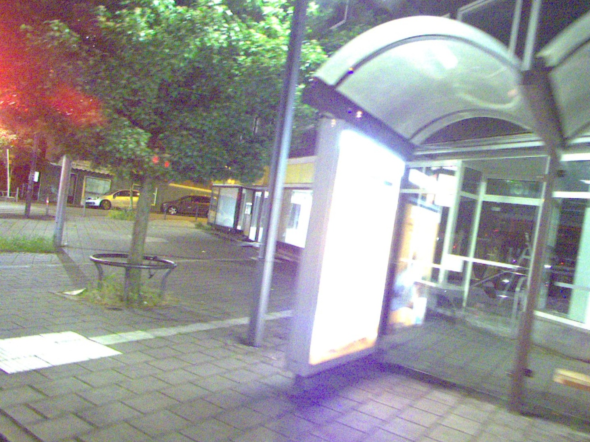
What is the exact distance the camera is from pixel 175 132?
6.37 meters

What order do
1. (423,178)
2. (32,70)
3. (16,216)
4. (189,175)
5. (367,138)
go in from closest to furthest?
(367,138), (32,70), (189,175), (423,178), (16,216)

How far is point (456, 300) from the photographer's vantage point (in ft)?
28.4

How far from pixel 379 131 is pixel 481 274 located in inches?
484

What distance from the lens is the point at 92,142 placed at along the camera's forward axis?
5.46m

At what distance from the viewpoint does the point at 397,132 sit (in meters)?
4.21

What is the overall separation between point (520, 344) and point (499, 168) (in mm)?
3684

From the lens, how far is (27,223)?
1681 cm

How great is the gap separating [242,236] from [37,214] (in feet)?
31.2

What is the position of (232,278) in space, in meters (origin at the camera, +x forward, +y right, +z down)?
(9.70, -1.34, 1.24)

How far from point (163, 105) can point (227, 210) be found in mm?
17273

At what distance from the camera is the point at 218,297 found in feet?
25.0

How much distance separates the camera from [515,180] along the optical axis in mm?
8330

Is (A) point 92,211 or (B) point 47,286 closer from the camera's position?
(B) point 47,286

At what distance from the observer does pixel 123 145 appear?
553cm

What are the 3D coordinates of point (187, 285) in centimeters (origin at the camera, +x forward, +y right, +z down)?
(843, -202, 118)

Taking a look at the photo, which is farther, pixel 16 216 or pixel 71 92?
pixel 16 216

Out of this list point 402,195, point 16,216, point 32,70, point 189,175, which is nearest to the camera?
point 402,195

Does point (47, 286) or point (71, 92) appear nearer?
point (71, 92)

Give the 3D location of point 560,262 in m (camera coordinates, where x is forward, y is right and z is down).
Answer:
(3.47, 2.28, 0.34)

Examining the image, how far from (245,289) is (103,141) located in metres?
4.06

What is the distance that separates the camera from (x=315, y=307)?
7.60m

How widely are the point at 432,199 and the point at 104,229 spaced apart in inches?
537
